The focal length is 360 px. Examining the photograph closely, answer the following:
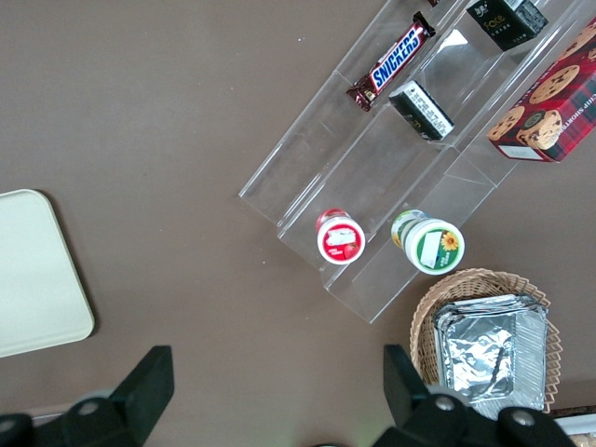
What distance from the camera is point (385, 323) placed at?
0.622m

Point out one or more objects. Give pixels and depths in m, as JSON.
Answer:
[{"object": "green gum", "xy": [428, 242], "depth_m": 0.350}, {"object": "beige tray", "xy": [37, 270], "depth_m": 0.589}, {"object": "similar red-and-white canister", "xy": [340, 237], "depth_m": 0.412}]

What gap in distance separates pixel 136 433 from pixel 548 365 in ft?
2.244

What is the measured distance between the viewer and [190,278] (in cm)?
59.9

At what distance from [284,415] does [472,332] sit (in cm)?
36.4

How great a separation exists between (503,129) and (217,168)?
1.289ft

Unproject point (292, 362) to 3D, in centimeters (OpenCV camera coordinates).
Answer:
(-1.7, 24.6, 63.4)

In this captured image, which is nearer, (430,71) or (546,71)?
(546,71)

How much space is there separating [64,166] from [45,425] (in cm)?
56.8

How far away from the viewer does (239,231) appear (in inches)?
22.99

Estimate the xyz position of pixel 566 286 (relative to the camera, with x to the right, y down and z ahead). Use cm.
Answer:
(45.5, 10.7, 61.1)

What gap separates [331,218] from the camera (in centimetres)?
44.6

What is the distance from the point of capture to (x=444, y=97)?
1.760ft

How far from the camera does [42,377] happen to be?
631 millimetres

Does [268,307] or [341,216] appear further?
[268,307]

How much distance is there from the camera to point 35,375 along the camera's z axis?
2.066ft

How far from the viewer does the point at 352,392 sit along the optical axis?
648mm

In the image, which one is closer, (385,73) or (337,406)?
(385,73)
